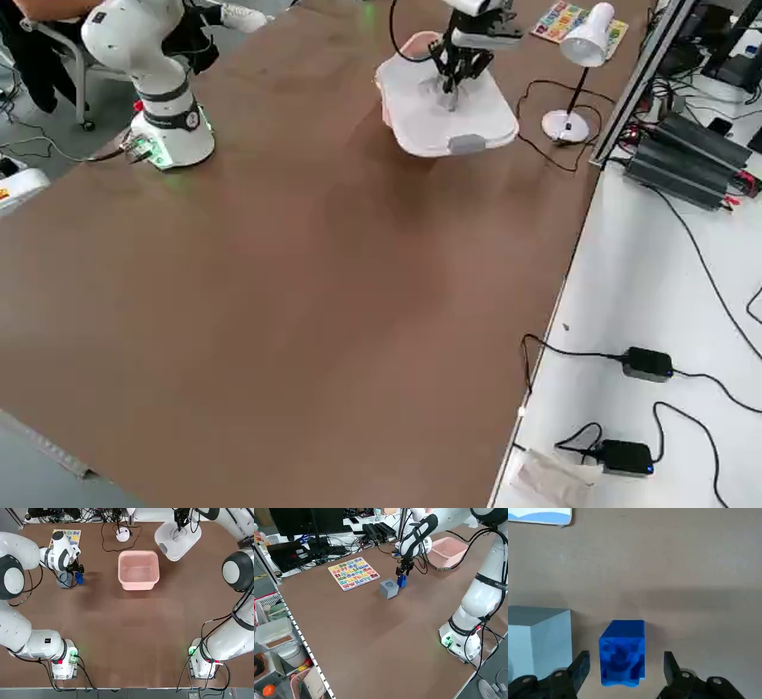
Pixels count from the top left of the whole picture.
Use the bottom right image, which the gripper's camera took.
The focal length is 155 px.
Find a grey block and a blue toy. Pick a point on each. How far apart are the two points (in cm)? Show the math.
Grey block: pixel (540, 635), depth ~ 15.4 cm
Blue toy: pixel (622, 652), depth ~ 14.4 cm
Difference in the image plane ~ 8.4 cm
Depth difference = 15.4 - 14.4 = 1.0 cm
Straight-line distance = sqrt(difference in the image plane**2 + depth difference**2) = sqrt(8.4**2 + 1.0**2) = 8.5 cm
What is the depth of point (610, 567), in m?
0.202
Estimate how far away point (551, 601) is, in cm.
21.3
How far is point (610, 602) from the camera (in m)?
0.210
